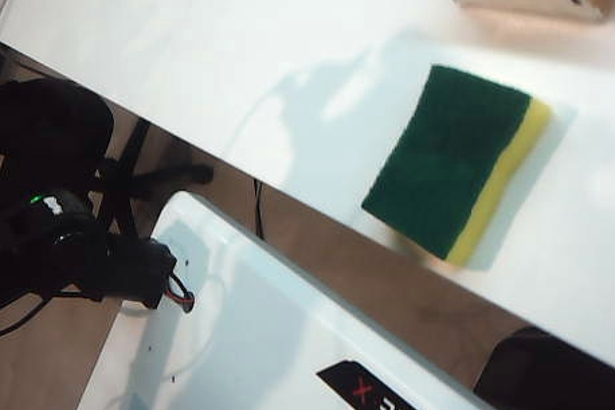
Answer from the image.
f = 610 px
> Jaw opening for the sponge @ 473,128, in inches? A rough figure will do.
3 inches.
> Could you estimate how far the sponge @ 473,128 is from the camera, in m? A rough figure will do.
0.35 meters.
